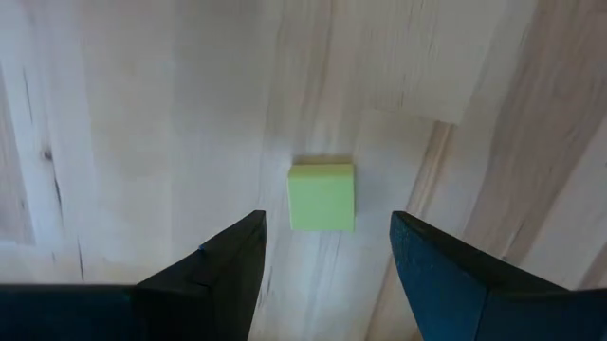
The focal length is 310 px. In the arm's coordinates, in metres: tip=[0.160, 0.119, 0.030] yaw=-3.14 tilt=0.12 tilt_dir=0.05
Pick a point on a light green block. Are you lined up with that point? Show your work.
Light green block: at (321, 183)
Where the gripper would land: (337, 190)
Gap right in the image ≈ -0.008 m
Gap up in the image ≈ 0.003 m
Image right, in the arm's axes = (cos(yaw), sin(yaw)) = (cos(-3.14), sin(-3.14)) = (-1.000, -0.002)
Image up, in the arm's axes = (-sin(yaw), cos(yaw)) = (0.002, -1.000)
Move = gap right * image right + gap up * image up = -0.008 * (-1.000, -0.002) + 0.003 * (0.002, -1.000) = (0.008, -0.003) m
Target = tip + move = (0.160, 0.119) + (0.008, -0.003) = (0.168, 0.116) m
Distance to move = sqrt(0.008^2 + (-0.003)^2) = 0.009 m
Lined up (within 0.02 m)? 0.009 < 0.02, so yes
